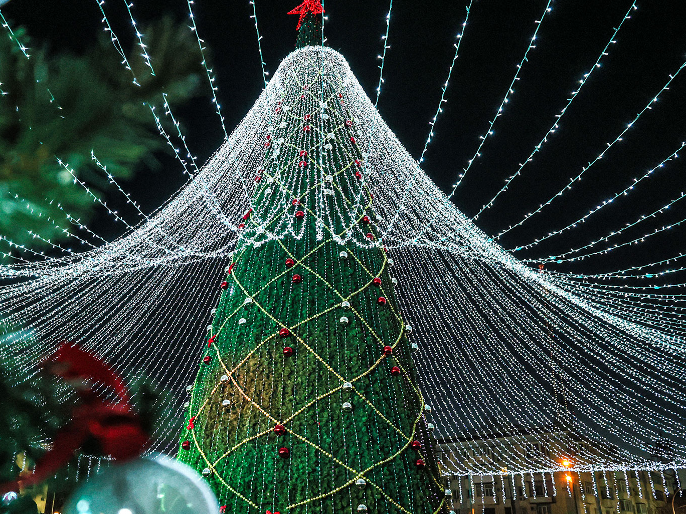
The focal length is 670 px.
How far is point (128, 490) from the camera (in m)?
0.41
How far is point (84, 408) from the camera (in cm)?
37.4
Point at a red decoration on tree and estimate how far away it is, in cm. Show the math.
Pixel: (88, 416)
Opposite edges: (38, 482), (108, 367)
Apparent size = √((108 - 38)² + (482 - 367)²) = 135 px
Physical size ≈ 7.6 cm
Distance = focal length · physical size / apparent size = 670 · 7.6 / 135 = 37.7 cm
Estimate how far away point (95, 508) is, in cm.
40.1
